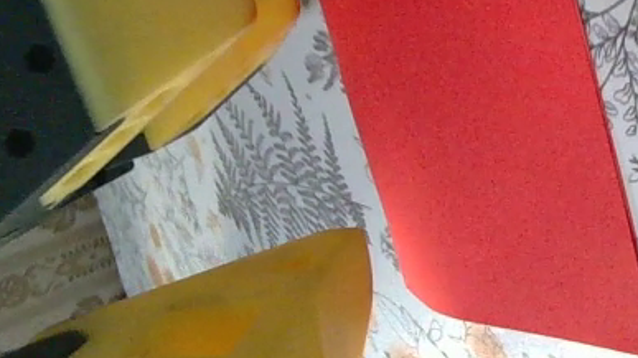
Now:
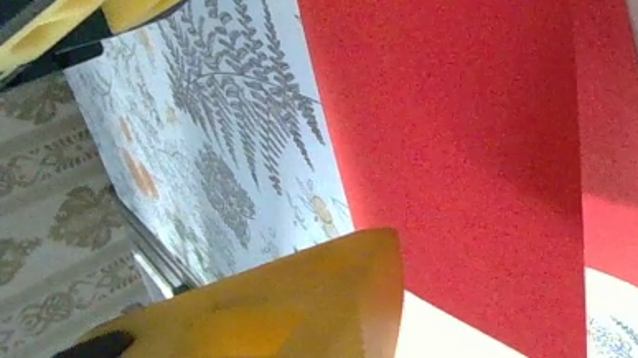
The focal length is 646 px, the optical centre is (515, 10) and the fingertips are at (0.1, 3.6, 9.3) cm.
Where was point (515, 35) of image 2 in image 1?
[531, 151]
